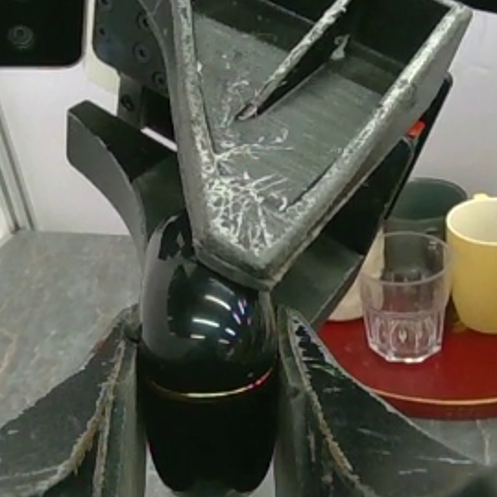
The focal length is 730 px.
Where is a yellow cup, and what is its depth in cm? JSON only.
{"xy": [496, 233], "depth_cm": 63.1}
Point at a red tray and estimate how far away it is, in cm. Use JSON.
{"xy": [479, 377], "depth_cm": 60.3}
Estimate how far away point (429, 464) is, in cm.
7.6
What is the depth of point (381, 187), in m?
0.19
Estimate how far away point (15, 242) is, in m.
0.95
